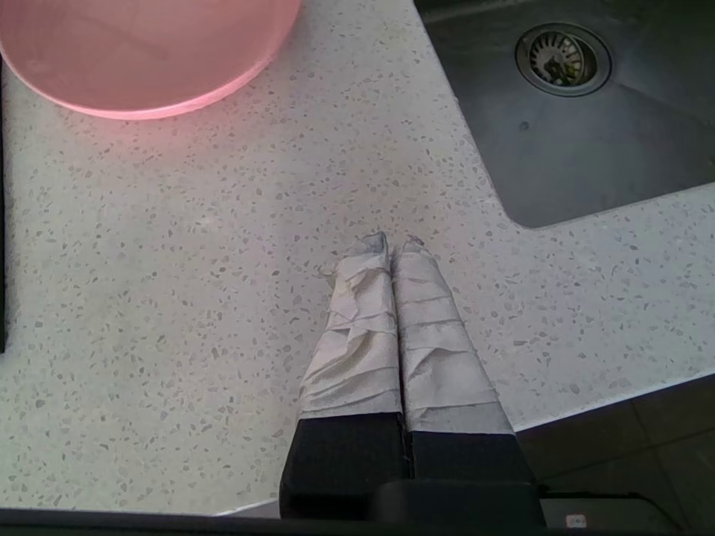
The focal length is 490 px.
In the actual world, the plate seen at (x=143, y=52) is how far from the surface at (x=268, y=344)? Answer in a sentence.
They're about 238 mm apart.
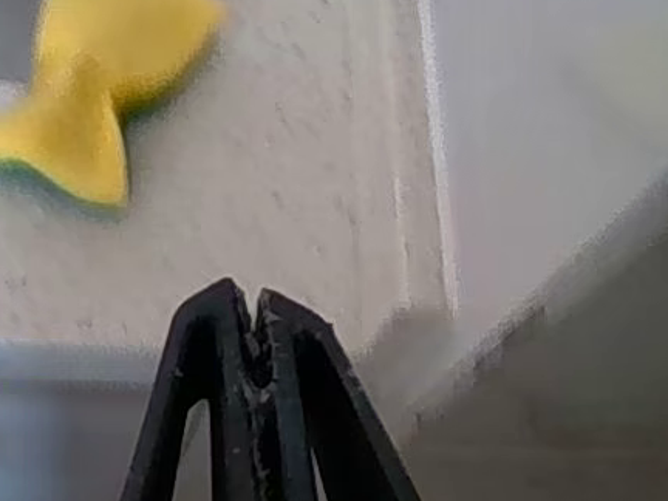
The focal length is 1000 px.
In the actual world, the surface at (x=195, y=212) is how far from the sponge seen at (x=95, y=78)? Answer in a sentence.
They're about 57 mm apart.
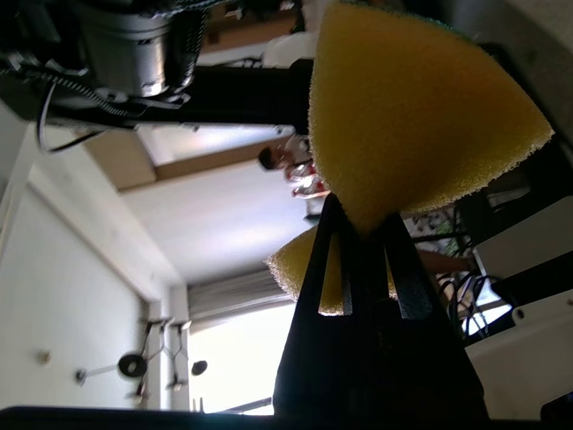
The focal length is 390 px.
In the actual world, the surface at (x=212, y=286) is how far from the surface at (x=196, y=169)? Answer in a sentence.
They're about 1624 mm apart.
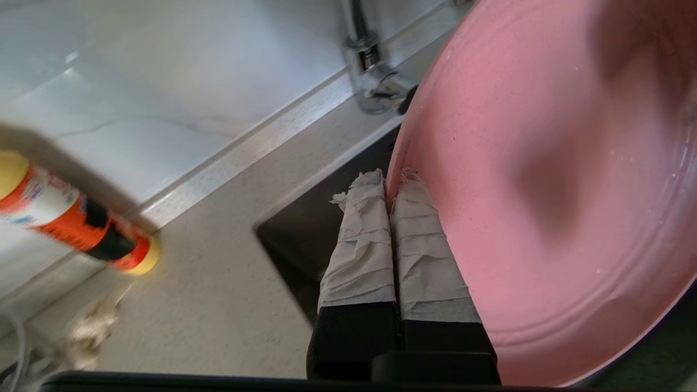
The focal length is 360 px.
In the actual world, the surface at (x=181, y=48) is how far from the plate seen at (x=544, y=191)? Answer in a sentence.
They're about 399 mm apart.
